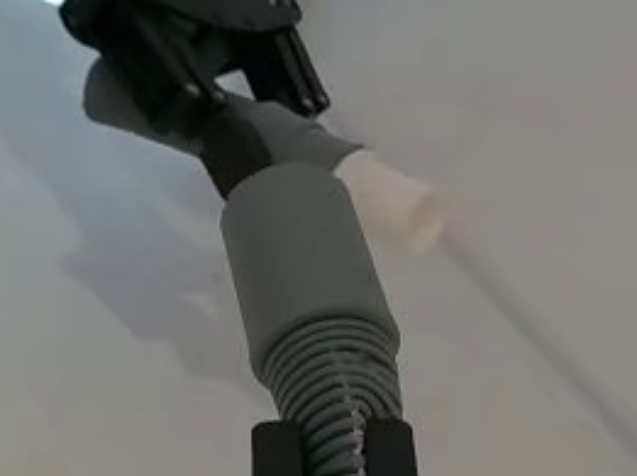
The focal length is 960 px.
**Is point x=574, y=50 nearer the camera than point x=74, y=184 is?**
nope

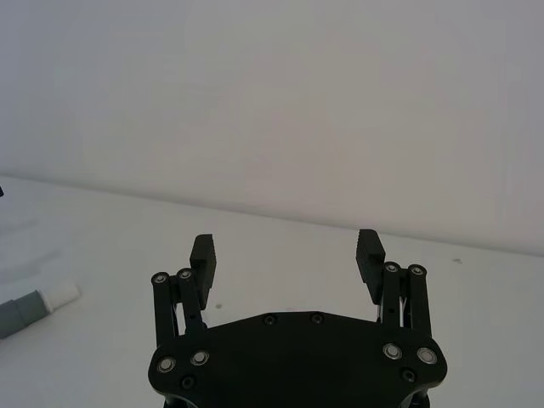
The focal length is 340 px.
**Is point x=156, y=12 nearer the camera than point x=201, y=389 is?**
nope

